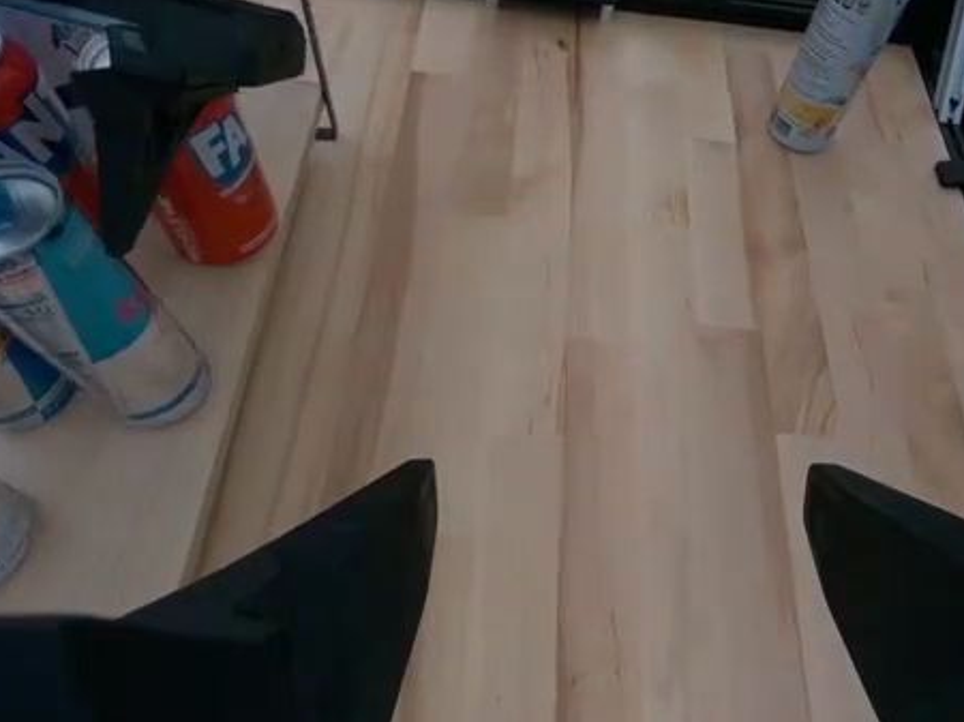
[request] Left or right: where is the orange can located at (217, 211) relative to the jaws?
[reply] That's left.
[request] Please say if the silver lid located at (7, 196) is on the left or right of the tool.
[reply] Looks like left.
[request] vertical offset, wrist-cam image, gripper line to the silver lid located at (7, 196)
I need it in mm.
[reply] Go 32 millimetres up.
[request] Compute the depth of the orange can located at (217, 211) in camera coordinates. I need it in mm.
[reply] Maybe 386 millimetres.
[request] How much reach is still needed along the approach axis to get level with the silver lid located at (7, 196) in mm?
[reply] Estimated 175 millimetres.
